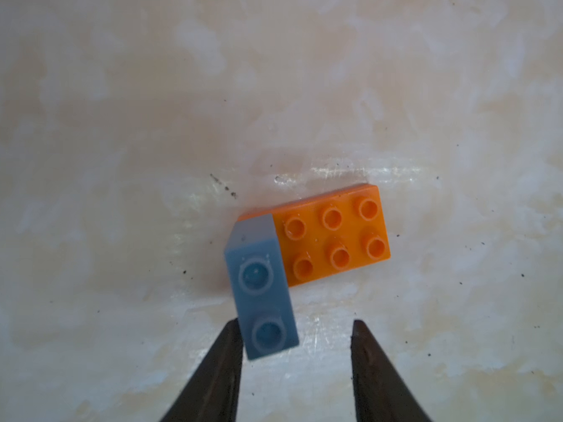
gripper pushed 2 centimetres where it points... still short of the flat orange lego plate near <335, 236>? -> Yes.
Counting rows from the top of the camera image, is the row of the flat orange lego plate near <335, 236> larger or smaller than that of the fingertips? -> The row number is smaller for the flat orange lego plate near <335, 236>.
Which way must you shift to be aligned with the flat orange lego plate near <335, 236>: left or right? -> Right for the flat orange lego plate near <335, 236>.
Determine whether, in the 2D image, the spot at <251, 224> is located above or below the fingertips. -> The spot at <251, 224> appears above the fingertips in the 2D image.
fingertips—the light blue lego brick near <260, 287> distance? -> approx 29 millimetres
